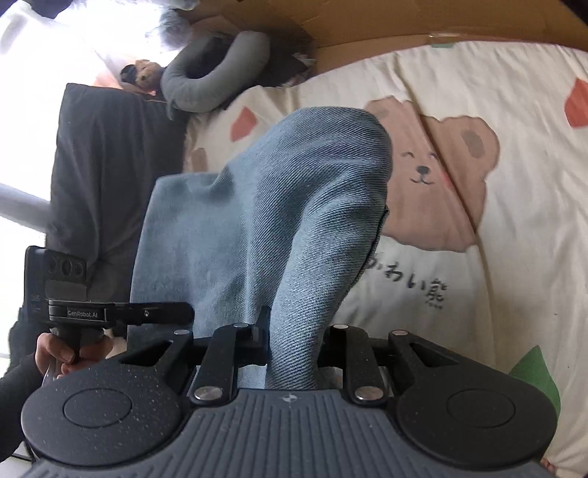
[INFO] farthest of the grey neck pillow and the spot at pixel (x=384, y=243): The grey neck pillow.
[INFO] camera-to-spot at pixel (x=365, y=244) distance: 10 cm.
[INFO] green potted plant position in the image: No green potted plant in view.
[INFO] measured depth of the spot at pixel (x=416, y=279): 24 cm.
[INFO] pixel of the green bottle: No green bottle in this image.
